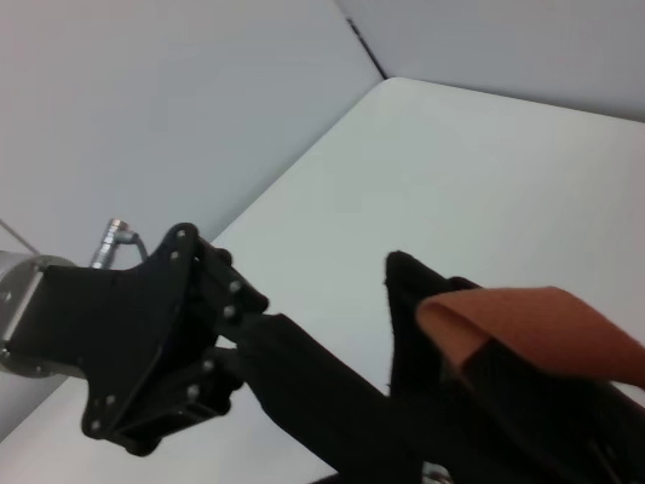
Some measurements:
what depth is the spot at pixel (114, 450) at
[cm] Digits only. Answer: 63.0
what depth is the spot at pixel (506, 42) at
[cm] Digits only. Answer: 61.7
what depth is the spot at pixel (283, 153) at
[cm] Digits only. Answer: 81.4
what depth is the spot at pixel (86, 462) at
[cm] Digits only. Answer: 63.8
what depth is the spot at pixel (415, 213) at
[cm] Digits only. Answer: 62.5
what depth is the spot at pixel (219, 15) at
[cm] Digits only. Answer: 72.8
